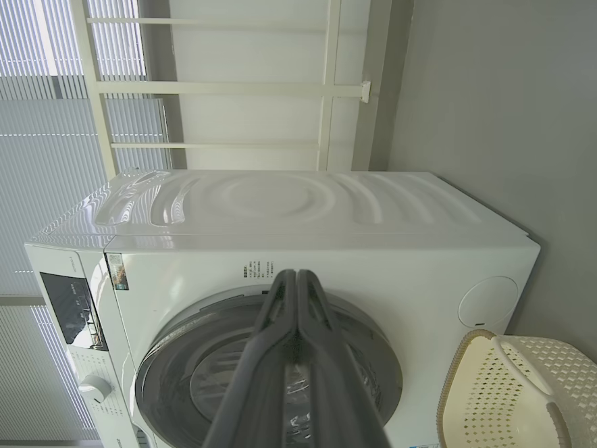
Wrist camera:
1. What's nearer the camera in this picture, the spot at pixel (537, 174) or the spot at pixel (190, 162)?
spot at pixel (537, 174)
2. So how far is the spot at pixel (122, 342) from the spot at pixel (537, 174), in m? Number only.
0.749
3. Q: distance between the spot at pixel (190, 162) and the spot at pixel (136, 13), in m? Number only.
0.525
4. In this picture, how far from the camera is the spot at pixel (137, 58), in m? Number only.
1.118
